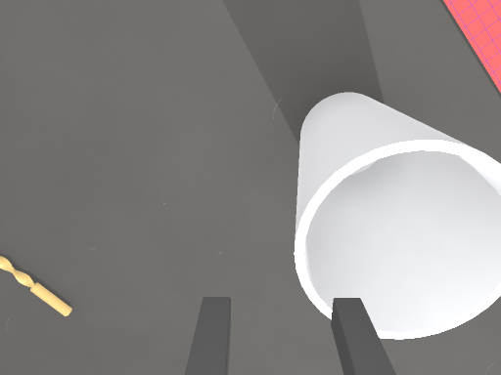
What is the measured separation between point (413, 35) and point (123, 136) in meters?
0.15

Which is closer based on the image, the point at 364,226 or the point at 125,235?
the point at 364,226

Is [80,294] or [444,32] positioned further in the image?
[80,294]

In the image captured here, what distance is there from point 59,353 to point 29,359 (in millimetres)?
23

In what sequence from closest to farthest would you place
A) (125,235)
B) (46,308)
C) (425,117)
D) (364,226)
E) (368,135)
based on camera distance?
(368,135)
(364,226)
(425,117)
(125,235)
(46,308)

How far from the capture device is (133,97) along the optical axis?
22.6 centimetres

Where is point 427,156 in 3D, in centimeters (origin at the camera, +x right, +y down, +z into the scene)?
(7.2, -1.3, 17.8)

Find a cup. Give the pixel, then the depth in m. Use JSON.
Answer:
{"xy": [395, 218], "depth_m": 0.190}

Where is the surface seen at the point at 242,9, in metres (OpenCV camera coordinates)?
(-0.004, -0.084, 0.208)

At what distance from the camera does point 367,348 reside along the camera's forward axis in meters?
0.10

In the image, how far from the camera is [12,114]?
232 mm

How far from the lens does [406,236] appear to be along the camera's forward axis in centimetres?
17.7

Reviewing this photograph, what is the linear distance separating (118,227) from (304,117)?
125 mm

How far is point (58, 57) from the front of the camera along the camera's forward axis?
0.22 m

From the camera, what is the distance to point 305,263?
0.433ft

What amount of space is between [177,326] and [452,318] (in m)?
0.19

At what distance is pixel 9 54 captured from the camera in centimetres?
21.9

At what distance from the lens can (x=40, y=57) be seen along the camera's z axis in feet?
0.72
